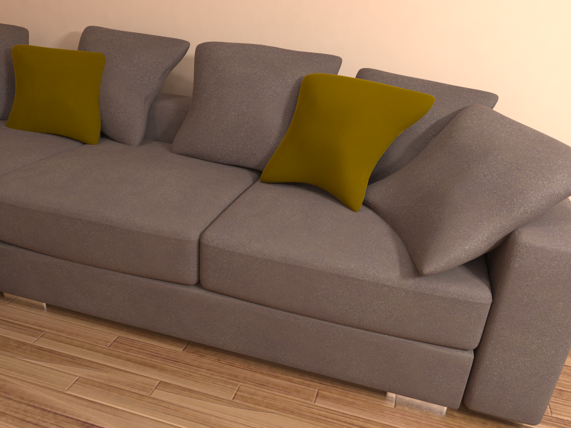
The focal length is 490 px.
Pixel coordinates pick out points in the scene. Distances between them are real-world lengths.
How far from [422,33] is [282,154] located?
3.69 ft

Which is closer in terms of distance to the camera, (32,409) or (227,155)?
(32,409)

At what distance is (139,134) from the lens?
2626 mm

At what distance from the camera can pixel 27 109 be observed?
2605 millimetres

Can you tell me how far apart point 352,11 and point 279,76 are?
2.30 feet

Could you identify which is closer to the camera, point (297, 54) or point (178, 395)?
point (178, 395)

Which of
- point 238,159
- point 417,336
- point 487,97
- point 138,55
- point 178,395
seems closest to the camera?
point 417,336

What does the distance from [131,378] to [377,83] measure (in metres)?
1.55

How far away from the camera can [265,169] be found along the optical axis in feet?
7.49

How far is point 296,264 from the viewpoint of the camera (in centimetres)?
171

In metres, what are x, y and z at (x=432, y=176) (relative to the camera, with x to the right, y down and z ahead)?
(0.53, -0.14, 1.78)

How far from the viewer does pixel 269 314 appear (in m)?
1.83

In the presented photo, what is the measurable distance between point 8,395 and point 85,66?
5.53 ft

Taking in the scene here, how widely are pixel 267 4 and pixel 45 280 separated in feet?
6.17

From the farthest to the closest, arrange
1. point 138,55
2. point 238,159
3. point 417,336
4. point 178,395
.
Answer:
point 138,55
point 238,159
point 178,395
point 417,336

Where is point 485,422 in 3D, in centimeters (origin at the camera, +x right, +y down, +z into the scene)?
(73, 76, 180)

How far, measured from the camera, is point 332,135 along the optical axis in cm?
201

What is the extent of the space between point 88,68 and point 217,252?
4.88ft

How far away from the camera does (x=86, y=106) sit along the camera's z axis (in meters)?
2.61

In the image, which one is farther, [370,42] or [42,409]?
[370,42]

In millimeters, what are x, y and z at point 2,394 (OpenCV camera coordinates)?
(-993, 635, 1735)

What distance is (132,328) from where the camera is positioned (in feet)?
6.95

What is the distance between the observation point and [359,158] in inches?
78.3
